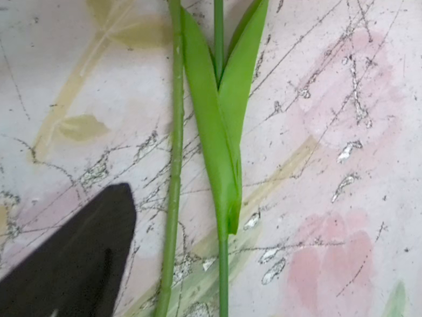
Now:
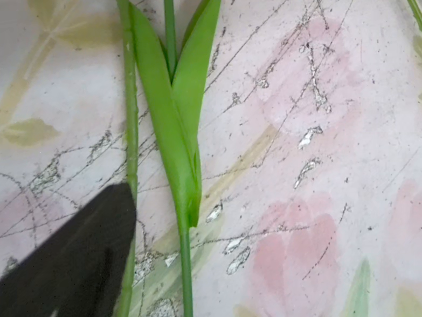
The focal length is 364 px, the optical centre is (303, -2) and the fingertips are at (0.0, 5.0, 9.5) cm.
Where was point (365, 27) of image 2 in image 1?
[409, 42]
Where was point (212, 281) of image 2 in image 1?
[247, 289]
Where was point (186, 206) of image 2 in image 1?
[226, 212]
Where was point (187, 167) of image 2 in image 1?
[229, 172]
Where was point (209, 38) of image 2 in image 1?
[255, 45]
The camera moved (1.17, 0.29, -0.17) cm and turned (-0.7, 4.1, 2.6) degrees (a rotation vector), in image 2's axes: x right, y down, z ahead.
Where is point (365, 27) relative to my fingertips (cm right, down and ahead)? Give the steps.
Match in image 1: (409, 42)
Lens distortion: small
With the camera's turn undone = (409, 42) rotated by (0.7, -4.1, -2.6) degrees = (383, 33)
Parallax in x = 383 - 365 = 18 px
Pixels from centre = 383 - 303 = 80 px
Depth = (focal length × move right - pixels from centre × move ahead) / parallax = (364 × 1.17 - 80 × (-0.17)) / 18 = (425.88 - (-13.6)) / 18 = 439.48 / 18 = 24.4 cm
Right of the camera = (x - centre x) × depth / focal length = (365 - 303) × 24.4 / 364 = 4.2 cm
Down from the camera = (y - centre y) × depth / focal length = (27 - (-2)) × 24.4 / 364 = 1.9 cm
Offset = (right, down, depth) - fingertips = (4.2, 1.9, 24.4) - (0.0, 5.0, 9.5) = (4.2, -3.1, 14.9) cm
Between the fingers? no
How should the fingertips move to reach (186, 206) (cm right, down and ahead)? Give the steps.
Match in image 1: (226, 212)
Lens distortion: small
With the camera's turn undone = (226, 212) rotated by (0.7, -4.1, -2.6) degrees = (209, 213)
Parallax in x = 209 - 186 = 23 px
Pixels from centre = 209 - 303 = -94 px
Depth = (focal length × move right - pixels from centre × move ahead) / parallax = (364 × 1.17 - (-94) × (-0.17)) / 23 = (425.88 - 15.98) / 23 = 409.9 / 23 = 17.8 cm
Right of the camera ≈ -5.8 cm
Down from the camera ≈ 9.5 cm
Offset = (right, down, depth) - fingertips = (-5.8, 9.5, 17.8) - (0.0, 5.0, 9.5) = (-5.8, 4.5, 8.3) cm
Between the fingers? no
